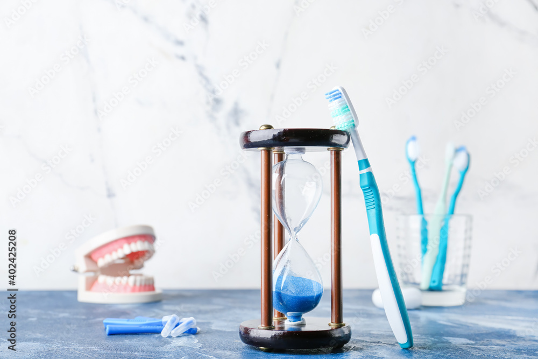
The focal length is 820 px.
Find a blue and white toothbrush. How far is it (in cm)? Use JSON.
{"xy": [374, 219], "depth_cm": 58.1}
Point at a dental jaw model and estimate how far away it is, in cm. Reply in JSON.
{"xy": [117, 266], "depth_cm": 86.2}
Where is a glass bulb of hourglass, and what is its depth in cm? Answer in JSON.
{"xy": [294, 256], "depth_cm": 57.6}
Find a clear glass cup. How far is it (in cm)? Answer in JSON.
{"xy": [444, 245], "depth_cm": 79.2}
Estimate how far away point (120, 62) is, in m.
0.946
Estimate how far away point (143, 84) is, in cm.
94.8
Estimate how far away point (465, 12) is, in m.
0.958
